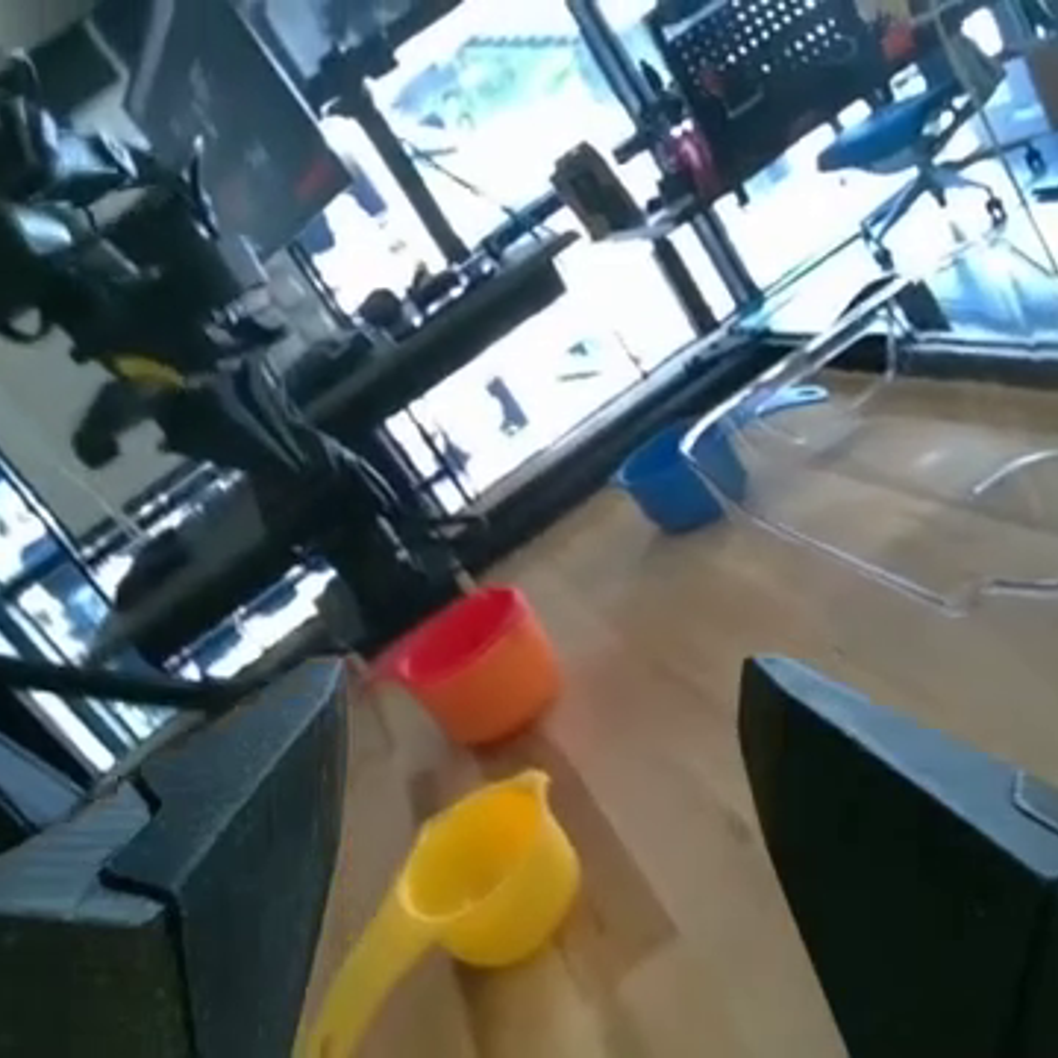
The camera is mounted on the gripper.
Input: If the blue cup at <659, 474> is struck on the side facing toward the orange cup at <477, 662>, which way does it get knocked from the camera's view, right or left?
Output: right
Input: Slicing the image top to bottom at a point between the blue cup at <659, 474> and the orange cup at <477, 662>, would the blue cup at <659, 474> be in the left or right half?
Output: right
